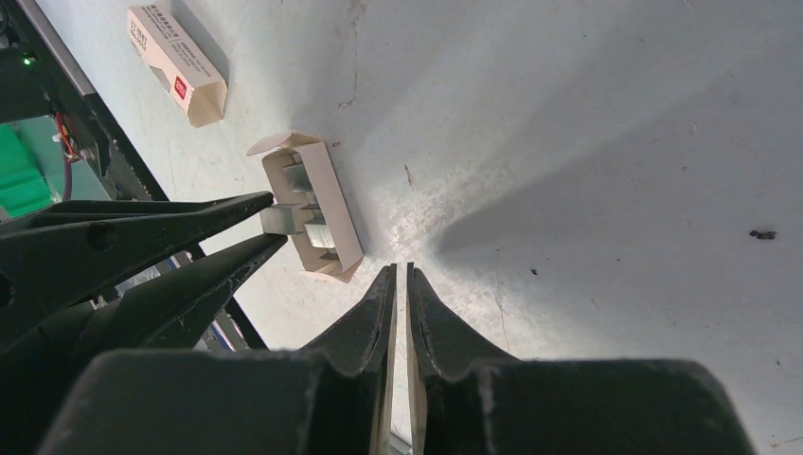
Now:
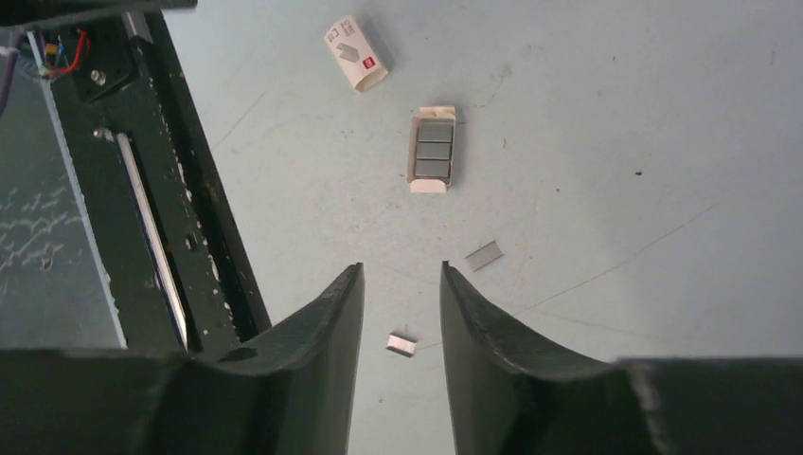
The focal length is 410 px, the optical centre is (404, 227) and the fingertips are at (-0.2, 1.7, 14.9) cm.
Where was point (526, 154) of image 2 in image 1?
[449, 193]
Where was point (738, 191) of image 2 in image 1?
out of view
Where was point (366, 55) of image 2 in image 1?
[173, 76]
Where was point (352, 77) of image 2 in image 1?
[182, 115]
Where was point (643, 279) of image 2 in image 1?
out of view
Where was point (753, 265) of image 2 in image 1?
out of view
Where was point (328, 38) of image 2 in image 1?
[140, 60]
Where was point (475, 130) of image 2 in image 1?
[358, 155]
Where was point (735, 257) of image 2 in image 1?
out of view
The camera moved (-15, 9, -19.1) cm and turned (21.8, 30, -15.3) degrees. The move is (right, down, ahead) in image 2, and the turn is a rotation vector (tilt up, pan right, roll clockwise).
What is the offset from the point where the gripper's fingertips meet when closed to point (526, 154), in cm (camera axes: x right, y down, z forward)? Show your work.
In image 1: (449, 193)
Lens distortion: small
With the camera's turn undone = (449, 193) rotated by (-21.8, -30, 15.3) degrees = (205, 342)
Disparity in x = 205 - 526 = -321 px
Pixels from centre = 205 - 404 = -199 px
Depth = (focal length * move right - pixels from centre * move ahead) / disparity = (410 * (-15) - (-199) * (-19.1)) / (-321) = (-6150 - 3800.9) / (-321) = -9950.9 / (-321) = 31.0 cm
Right of the camera = (x - centre x) * depth / focal length = (526 - 404) * 31.0 / 410 = 9.2 cm
Down from the camera = (y - centre y) * depth / focal length = (154 - 227) * 31.0 / 410 = -5.5 cm
From the fingertips = (right, down, depth) - fingertips = (9.2, -5.5, 31.0) - (-0.2, 1.7, 14.9) = (9.4, -7.2, 16.1) cm
Between the fingers? no
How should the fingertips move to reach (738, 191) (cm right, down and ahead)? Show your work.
In image 1: out of view, so can't triangulate
Estimated depth: about 27.5 cm
Right of the camera: about 22.7 cm
Down from the camera: about -2.5 cm
From the fingertips = (right, down, depth) - fingertips = (22.7, -2.5, 27.5) - (-0.2, 1.7, 14.9) = (22.9, -4.2, 12.6) cm
Between the fingers? no
